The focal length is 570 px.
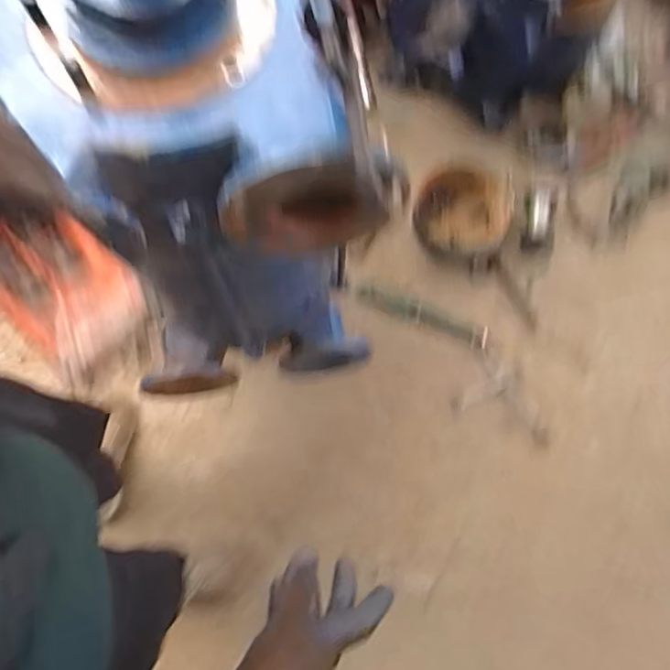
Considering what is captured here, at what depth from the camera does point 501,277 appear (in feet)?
4.977

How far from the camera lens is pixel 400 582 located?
4.120 ft

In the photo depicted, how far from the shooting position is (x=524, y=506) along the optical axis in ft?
4.376

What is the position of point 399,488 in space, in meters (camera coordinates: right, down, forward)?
(0.156, 0.370, 1.366)

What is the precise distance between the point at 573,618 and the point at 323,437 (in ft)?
2.266

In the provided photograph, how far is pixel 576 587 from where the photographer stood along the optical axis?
128.0cm

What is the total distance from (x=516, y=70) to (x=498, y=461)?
1.052 metres

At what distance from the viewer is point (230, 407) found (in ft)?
4.569

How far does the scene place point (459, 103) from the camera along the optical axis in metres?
1.642

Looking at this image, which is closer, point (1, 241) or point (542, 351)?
point (1, 241)

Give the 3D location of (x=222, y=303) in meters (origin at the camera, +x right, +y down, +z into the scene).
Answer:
(-0.160, -0.045, 0.811)

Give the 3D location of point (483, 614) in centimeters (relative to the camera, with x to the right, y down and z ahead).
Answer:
(32.7, 61.4, 124.5)

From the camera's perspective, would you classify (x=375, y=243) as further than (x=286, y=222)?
Yes

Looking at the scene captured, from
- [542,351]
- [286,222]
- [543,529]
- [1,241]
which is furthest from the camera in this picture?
[542,351]

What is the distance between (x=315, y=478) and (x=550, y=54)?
1.262 meters

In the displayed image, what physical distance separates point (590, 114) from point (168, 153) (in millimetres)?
1490

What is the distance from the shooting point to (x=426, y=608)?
124.3 centimetres

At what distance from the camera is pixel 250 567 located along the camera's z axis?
1.279m

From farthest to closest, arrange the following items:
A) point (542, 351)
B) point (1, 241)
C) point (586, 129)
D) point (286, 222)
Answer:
1. point (586, 129)
2. point (542, 351)
3. point (286, 222)
4. point (1, 241)

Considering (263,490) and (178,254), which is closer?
(178,254)

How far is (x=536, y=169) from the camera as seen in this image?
1606 mm

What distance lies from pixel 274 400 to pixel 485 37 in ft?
3.501

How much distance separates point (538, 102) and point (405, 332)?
813 millimetres
